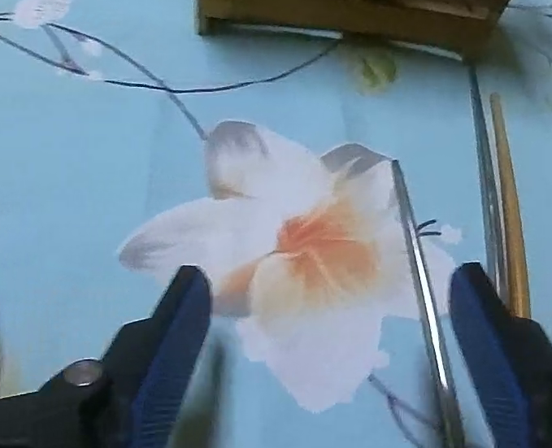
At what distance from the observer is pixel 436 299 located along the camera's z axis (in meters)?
0.166

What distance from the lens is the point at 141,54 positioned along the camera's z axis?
0.199m

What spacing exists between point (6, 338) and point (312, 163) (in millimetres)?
125

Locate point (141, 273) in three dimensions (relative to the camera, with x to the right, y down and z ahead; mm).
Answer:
(-43, 17, 157)

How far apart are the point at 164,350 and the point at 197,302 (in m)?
0.024

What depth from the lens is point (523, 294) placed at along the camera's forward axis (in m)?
0.167

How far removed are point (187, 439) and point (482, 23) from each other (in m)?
0.211

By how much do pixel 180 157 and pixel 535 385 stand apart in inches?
5.52

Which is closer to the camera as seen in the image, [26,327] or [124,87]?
[26,327]

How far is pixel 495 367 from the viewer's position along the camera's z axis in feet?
0.292

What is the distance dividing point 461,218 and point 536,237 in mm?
35

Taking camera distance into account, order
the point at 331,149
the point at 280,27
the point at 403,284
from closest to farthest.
the point at 403,284 < the point at 331,149 < the point at 280,27

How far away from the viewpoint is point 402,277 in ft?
0.553

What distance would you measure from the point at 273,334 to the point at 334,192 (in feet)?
0.190

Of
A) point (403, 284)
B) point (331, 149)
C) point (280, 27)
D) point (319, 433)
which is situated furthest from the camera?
point (280, 27)

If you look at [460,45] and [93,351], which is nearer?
[93,351]

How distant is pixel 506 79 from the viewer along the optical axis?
226mm

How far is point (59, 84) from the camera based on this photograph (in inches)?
7.33

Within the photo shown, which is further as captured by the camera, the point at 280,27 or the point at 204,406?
the point at 280,27

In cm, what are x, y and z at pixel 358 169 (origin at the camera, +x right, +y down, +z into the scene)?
(3.1, -2.0, 18.8)

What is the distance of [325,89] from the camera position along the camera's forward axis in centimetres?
20.4

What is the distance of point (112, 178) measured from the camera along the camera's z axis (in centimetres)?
17.1

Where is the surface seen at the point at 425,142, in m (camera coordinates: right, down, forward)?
(0.062, -0.033, 0.198)
